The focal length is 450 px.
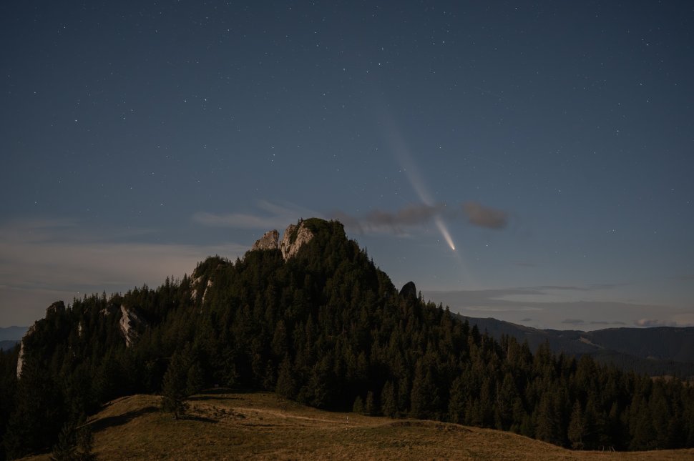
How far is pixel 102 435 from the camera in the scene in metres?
66.4

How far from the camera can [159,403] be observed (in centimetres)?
7675

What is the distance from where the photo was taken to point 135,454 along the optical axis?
5194 cm

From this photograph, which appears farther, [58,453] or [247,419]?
[247,419]

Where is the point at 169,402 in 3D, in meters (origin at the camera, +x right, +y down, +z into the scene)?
(-27.04, 26.12, 68.38)

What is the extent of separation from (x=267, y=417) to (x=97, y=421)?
96.3 ft

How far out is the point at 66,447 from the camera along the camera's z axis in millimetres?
46844

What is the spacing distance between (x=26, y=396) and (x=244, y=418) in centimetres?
3643

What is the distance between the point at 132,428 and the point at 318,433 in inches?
1107

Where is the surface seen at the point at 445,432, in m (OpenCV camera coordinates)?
(14.87, 30.49, 67.94)

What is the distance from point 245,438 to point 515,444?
36879 mm

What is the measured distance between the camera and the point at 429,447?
53.8m

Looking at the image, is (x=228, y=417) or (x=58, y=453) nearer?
(x=58, y=453)

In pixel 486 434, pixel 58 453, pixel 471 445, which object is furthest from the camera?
pixel 486 434

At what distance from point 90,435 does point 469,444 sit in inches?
1790

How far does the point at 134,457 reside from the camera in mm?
50844

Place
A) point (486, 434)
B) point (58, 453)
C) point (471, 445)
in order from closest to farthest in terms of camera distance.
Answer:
point (58, 453), point (471, 445), point (486, 434)

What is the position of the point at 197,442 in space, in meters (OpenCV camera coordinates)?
(-18.57, 26.23, 55.69)

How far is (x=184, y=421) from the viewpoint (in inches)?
2618

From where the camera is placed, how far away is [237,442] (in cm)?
5612

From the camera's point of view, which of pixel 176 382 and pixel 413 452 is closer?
pixel 413 452

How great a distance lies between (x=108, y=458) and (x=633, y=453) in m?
64.6

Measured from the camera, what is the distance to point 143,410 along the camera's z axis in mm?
75188
